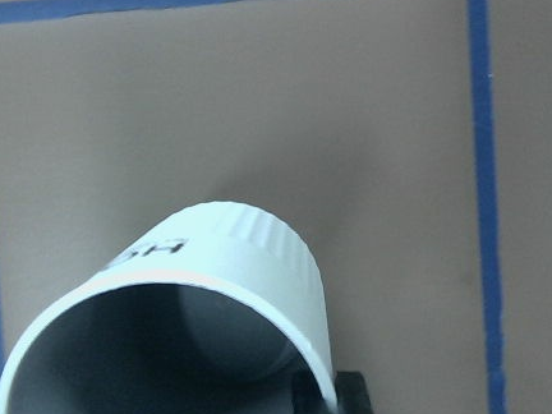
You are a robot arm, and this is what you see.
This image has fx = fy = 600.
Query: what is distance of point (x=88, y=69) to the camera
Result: 29 centimetres
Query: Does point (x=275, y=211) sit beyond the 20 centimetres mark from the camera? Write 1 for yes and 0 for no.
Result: 1
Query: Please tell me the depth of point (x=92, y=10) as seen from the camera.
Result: 28 centimetres
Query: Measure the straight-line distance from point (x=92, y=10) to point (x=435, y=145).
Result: 18 centimetres
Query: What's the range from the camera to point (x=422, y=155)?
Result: 29 centimetres
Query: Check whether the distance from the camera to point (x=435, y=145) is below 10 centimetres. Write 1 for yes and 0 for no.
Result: 0
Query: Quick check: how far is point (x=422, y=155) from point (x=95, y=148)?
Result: 16 centimetres
